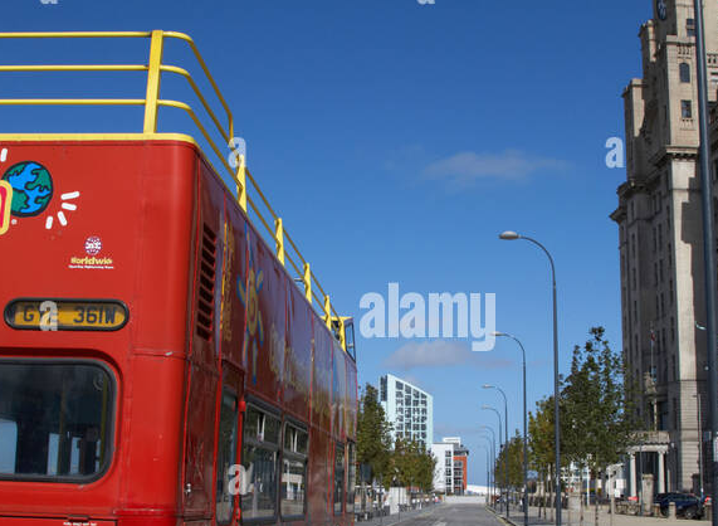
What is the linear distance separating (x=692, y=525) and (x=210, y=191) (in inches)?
1847

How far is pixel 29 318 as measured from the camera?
519 centimetres

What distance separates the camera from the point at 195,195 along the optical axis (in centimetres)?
539

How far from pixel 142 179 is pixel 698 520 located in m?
55.5

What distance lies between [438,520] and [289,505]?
2277 inches

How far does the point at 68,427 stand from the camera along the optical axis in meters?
5.08

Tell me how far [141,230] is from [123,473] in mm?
1212

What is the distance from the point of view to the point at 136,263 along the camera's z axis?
5184mm

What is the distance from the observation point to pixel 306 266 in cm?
963

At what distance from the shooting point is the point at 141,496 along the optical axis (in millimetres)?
4916

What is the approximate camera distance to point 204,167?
221 inches

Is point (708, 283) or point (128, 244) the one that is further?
point (708, 283)

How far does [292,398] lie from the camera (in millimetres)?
8444

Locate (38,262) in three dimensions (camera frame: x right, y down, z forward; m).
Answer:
(-1.60, 0.01, 5.26)

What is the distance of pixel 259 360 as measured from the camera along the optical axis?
698 centimetres

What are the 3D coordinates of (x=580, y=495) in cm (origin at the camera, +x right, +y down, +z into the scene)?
(1116, 1168, 4971)

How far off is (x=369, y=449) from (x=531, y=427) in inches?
433

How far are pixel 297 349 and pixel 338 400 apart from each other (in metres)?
3.29

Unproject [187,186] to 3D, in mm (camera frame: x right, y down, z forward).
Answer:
(-862, -375, 5318)
